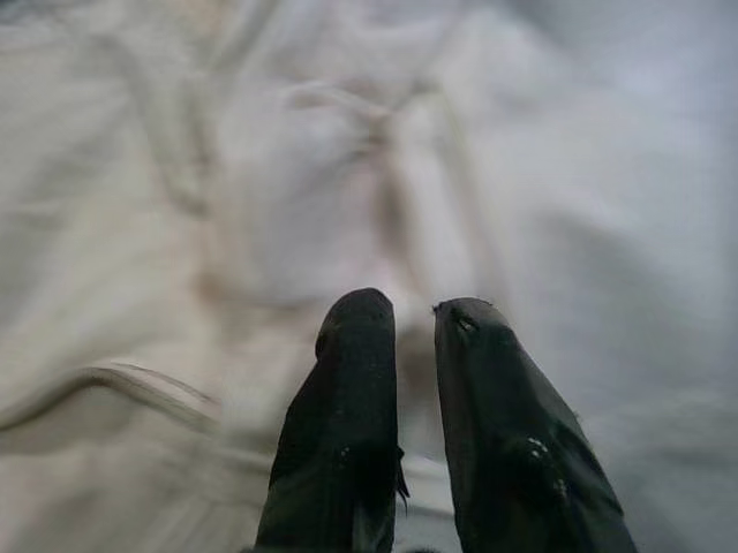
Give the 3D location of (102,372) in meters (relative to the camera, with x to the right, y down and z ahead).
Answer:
(-0.080, 0.027, 0.138)

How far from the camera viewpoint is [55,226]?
0.176m

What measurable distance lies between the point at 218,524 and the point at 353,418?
8.5 centimetres

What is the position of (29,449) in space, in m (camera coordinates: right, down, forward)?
(-0.099, 0.049, 0.135)

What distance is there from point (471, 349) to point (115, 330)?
4.60 inches

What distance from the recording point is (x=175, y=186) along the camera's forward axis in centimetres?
17.1

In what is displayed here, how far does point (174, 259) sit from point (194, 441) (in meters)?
0.060

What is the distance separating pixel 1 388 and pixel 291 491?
12.5 centimetres

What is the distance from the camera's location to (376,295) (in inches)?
3.77

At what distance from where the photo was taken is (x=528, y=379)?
0.068 m

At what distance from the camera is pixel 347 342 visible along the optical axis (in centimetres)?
7.7

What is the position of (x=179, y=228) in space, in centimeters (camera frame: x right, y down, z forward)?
(-6.8, -1.8, 16.3)

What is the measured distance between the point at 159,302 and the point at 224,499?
0.063 meters

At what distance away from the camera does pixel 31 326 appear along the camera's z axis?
5.86 inches

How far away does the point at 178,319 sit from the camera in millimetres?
145

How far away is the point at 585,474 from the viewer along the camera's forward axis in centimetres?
6.1

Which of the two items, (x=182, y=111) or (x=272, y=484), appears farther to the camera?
(x=182, y=111)

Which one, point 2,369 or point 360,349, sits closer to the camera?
point 360,349

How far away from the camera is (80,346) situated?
0.142 meters
